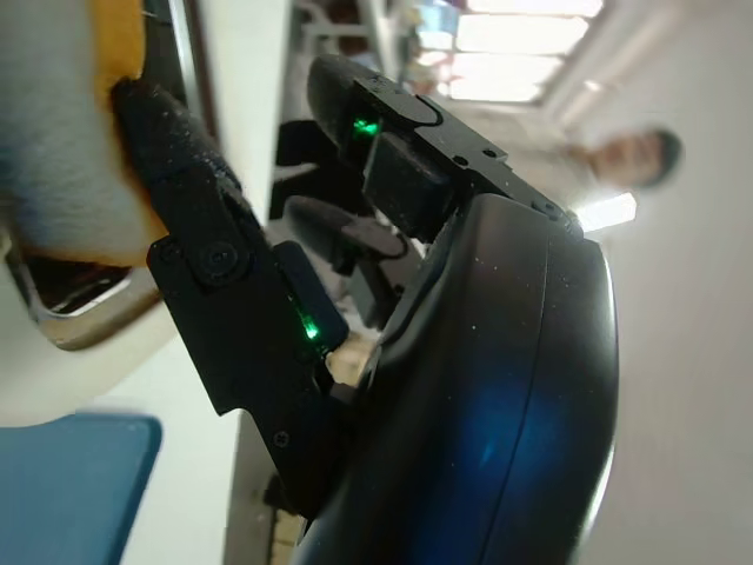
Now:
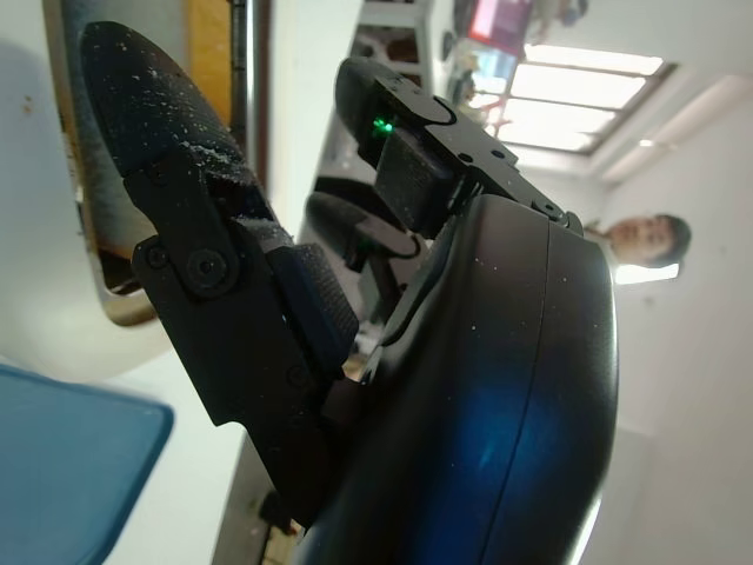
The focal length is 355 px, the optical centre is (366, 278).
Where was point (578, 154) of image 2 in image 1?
[530, 105]
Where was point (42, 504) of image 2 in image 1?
[35, 542]
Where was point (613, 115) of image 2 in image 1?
[558, 61]
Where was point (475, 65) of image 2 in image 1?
[419, 19]
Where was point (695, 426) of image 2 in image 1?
[661, 351]
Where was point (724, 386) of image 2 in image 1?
[684, 311]
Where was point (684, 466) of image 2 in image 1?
[654, 389]
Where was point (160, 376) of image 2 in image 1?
[138, 387]
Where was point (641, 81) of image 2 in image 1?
[583, 24]
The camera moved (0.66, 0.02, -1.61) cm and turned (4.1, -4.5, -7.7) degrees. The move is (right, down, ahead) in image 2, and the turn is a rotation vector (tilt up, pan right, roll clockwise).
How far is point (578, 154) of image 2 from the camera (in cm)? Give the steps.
Match in image 1: (530, 105)
Lens distortion: small
Without the rotation = (530, 105) rotated by (-4.1, 4.5, 7.7) degrees = (580, 154)
Parallax in x = 580 - 578 = 2 px, too small to triangulate
Depth ≈ 387.8 cm
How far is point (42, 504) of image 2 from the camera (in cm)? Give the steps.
Match in image 1: (35, 542)
Lens distortion: too large to triangulate
Depth ≈ 25.9 cm
